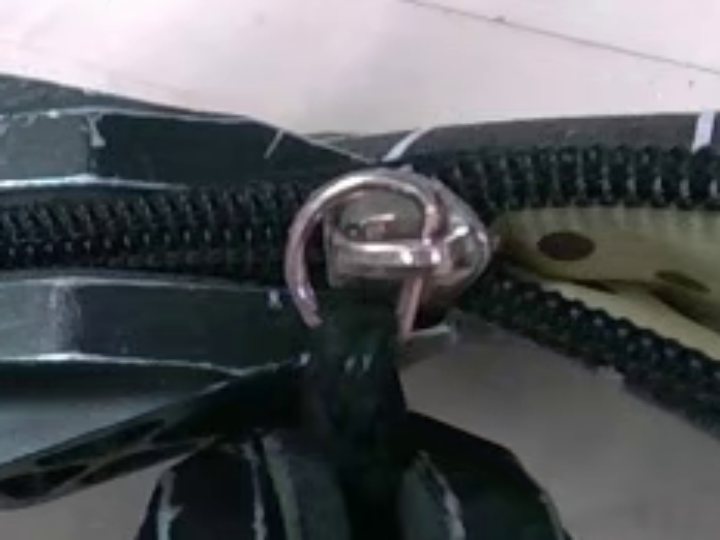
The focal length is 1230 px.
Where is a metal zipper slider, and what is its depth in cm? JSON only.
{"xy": [405, 228], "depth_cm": 8.7}
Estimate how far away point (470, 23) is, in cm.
22.3
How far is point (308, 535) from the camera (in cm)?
7.3
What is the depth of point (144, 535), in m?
0.07
